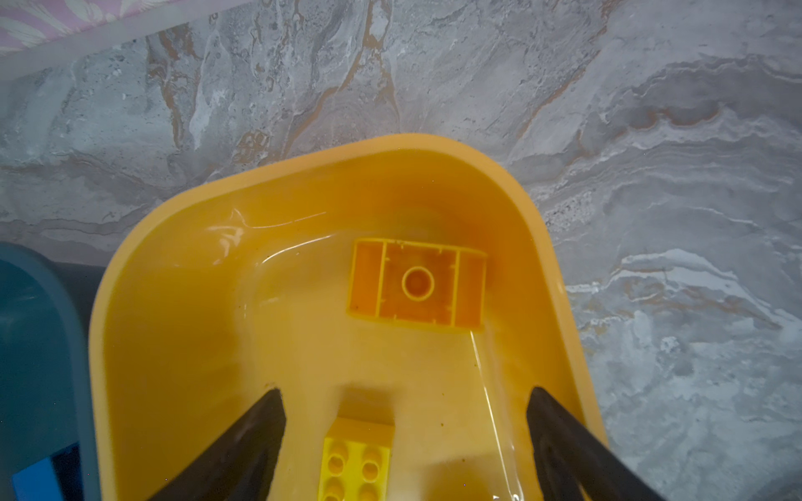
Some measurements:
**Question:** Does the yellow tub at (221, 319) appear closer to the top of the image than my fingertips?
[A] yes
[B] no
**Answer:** [A]

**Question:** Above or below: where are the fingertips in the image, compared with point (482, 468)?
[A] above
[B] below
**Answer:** [A]

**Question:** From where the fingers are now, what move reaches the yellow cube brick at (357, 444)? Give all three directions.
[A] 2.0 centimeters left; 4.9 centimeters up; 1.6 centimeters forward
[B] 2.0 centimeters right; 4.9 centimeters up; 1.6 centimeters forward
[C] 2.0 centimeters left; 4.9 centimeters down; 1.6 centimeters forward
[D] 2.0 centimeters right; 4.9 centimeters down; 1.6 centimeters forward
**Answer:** [C]

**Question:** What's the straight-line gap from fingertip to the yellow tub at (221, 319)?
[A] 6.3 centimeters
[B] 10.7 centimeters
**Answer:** [B]

